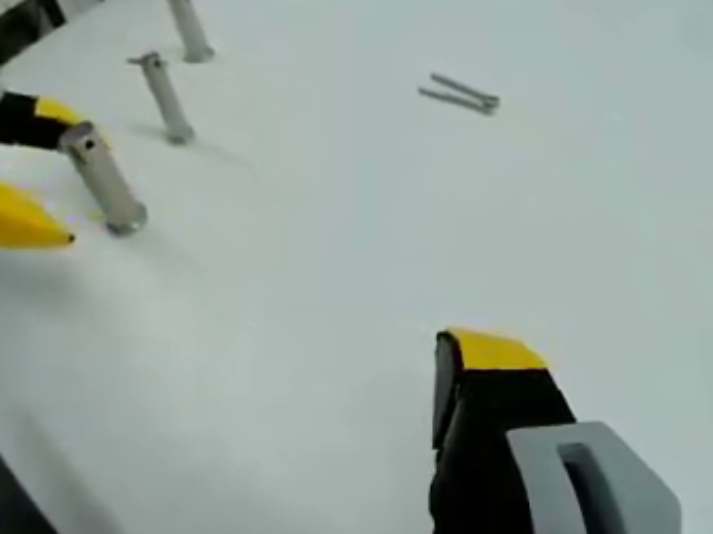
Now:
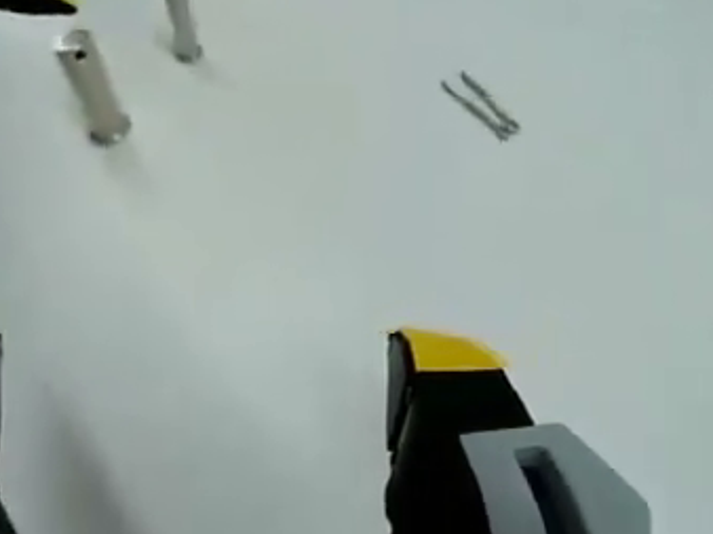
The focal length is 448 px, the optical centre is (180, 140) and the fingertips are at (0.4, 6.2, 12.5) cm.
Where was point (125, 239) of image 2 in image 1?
[173, 312]
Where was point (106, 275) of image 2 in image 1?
[164, 349]
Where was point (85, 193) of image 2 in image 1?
[118, 282]
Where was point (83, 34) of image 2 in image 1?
[88, 126]
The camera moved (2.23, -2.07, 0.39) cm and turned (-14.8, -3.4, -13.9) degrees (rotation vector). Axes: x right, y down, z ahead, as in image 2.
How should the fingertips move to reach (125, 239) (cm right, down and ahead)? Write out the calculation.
Same point in image 1: (173, 312)
Lens distortion: too large to triangulate
Estimated depth ≈ 19.9 cm
Right of the camera = (x - centre x) · depth / focal length = (125 - 180) · 19.9 / 448 = -2.4 cm
Down from the camera = (y - centre y) · depth / focal length = (239 - 140) · 19.9 / 448 = 4.4 cm
Offset = (right, down, depth) - fingertips = (-2.4, 4.4, 19.9) - (0.4, 6.2, 12.5) = (-2.8, -1.8, 7.4) cm
If I closed now, would that point be between the fingertips? no
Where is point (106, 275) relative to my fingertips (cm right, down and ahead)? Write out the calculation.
Same point in image 1: (164, 349)
Lens distortion: too large to triangulate
Estimated depth ≈ 18.8 cm
Right of the camera ≈ -3.2 cm
Down from the camera ≈ 5.9 cm
Offset = (right, down, depth) - fingertips = (-3.2, 5.9, 18.8) - (0.4, 6.2, 12.5) = (-3.6, -0.3, 6.3) cm
If I closed now, would that point be between the fingertips? no
